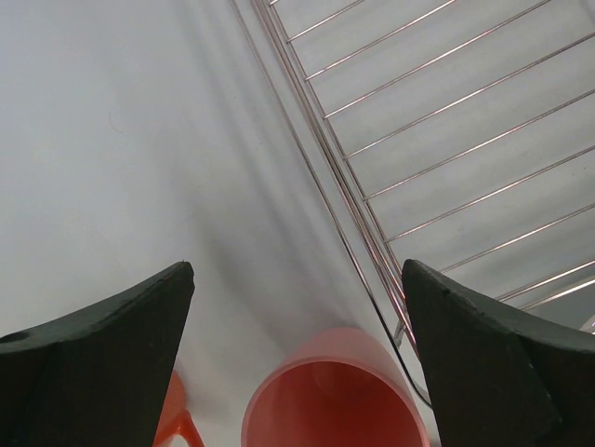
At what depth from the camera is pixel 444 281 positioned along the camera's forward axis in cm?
11.4

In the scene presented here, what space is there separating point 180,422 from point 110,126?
228 mm

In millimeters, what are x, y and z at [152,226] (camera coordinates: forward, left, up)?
(278, 113, 0)

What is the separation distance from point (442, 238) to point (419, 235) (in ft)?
0.049

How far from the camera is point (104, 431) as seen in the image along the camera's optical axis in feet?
0.276

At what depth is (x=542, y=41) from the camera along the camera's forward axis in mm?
231

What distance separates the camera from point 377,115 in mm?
249

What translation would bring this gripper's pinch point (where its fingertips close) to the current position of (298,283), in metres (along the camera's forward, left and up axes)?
(0.106, -0.001, -0.022)

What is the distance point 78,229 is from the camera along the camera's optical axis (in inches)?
11.43

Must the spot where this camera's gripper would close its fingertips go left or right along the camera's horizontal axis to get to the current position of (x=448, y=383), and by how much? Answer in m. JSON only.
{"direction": "right", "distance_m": 0.045}

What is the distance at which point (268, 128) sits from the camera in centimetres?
26.3

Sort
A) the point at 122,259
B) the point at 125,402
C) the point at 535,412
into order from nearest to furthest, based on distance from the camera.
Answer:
the point at 535,412 → the point at 125,402 → the point at 122,259

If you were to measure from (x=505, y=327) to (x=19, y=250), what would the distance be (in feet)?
1.168

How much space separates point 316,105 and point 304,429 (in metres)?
0.206

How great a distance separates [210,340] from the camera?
26.7 centimetres

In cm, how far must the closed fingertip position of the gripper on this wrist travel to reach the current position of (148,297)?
6.1

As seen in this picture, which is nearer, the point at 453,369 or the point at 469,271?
the point at 453,369

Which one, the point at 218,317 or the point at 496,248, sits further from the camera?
the point at 218,317

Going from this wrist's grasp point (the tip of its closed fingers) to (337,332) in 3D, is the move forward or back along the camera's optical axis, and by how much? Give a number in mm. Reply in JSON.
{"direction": "forward", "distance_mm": 72}

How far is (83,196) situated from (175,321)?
8.51 inches

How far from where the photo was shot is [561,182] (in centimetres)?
22.6

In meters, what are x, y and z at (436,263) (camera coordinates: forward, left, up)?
(0.239, -0.089, -0.024)

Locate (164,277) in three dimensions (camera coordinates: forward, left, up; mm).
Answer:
(122, 46, -17)

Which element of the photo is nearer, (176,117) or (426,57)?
(426,57)

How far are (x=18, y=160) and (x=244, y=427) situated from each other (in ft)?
0.970

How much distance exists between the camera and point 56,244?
29.4cm

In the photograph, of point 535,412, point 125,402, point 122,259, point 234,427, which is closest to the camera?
point 535,412
